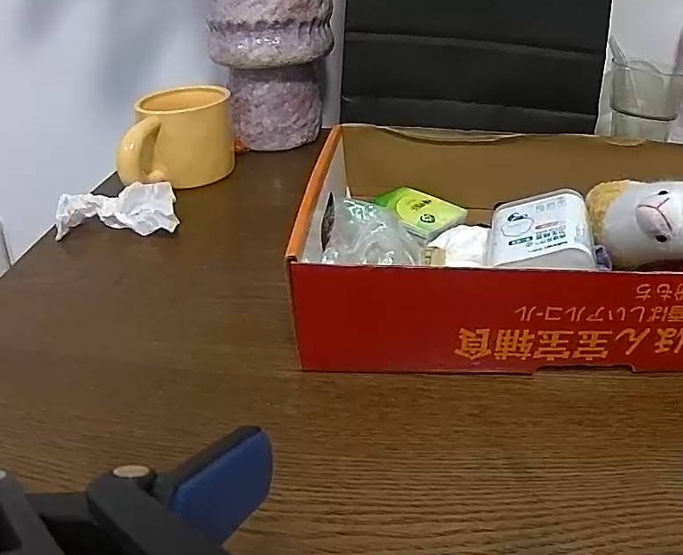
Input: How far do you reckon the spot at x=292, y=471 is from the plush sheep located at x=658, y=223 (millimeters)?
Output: 248 mm
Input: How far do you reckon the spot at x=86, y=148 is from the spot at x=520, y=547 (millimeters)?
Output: 798 mm
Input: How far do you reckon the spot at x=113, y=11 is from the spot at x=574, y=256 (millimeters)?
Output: 673 mm
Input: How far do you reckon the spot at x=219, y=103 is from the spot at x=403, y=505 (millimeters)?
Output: 428 mm
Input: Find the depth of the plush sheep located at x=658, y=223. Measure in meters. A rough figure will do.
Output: 0.35 m
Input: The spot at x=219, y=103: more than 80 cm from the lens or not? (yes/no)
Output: no
